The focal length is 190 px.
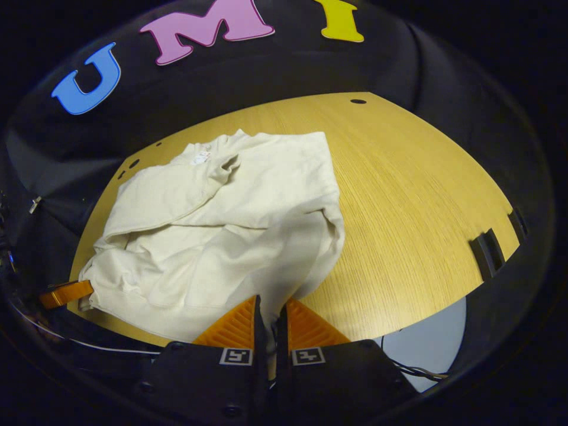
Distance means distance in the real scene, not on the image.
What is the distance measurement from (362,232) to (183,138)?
649mm

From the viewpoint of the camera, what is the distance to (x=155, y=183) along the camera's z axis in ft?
1.000

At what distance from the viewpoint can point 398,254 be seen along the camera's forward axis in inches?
7.69

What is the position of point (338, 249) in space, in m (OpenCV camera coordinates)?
(0.060, 0.044, 0.198)

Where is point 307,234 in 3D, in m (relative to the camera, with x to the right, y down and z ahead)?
(0.027, 0.027, 0.213)

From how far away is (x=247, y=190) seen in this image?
297 mm

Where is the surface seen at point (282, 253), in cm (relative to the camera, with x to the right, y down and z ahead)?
(-0.1, 5.0, 20.4)

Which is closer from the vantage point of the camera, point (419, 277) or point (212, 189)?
point (419, 277)

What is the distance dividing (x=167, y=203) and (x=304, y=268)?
259mm

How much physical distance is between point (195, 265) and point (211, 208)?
110mm

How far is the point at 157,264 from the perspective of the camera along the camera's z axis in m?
0.224

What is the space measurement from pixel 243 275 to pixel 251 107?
66.7 cm

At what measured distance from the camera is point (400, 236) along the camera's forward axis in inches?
8.23

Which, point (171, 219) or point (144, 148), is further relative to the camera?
point (144, 148)

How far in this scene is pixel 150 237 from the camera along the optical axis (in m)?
0.267

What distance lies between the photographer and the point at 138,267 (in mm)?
208

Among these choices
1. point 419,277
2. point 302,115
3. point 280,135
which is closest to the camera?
point 419,277

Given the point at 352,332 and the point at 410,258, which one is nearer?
the point at 352,332

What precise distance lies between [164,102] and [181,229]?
1.832 feet

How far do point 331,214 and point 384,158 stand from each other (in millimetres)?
193

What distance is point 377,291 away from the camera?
174 mm

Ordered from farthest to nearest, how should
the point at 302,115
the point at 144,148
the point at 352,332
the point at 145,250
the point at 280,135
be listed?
the point at 144,148, the point at 302,115, the point at 280,135, the point at 145,250, the point at 352,332

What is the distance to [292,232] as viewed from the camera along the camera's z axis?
219 millimetres
